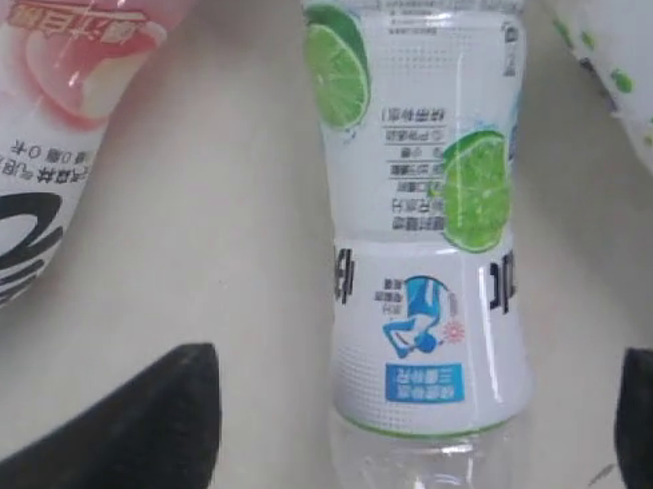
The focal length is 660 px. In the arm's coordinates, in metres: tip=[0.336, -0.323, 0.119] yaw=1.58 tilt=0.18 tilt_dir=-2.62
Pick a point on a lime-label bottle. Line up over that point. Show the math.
Lime-label bottle: pixel (422, 263)
Spot straight below the gripper: (447, 279)
Gap right in the picture ~ -0.008 m
Gap up in the picture ~ 0.004 m
Picture right, in the arm's axes = (cos(yaw), sin(yaw)) = (cos(1.58), sin(1.58)) = (-0.009, 1.000)
Picture up, in the arm's axes = (-sin(yaw), cos(yaw)) = (-1.000, -0.009)
Move = gap right * picture right + gap up * picture up = -0.008 * (-0.009, 1.000) + 0.004 * (-1.000, -0.009) = (-0.004, -0.008) m
Goal = tip + move = (0.336, -0.323) + (-0.004, -0.008) = (0.332, -0.331) m
Distance to move = sqrt((-0.004)**2 + (-0.008)**2) = 0.009 m
Lined up to begin with (within 0.02 m)? 0.009 < 0.02, so yes
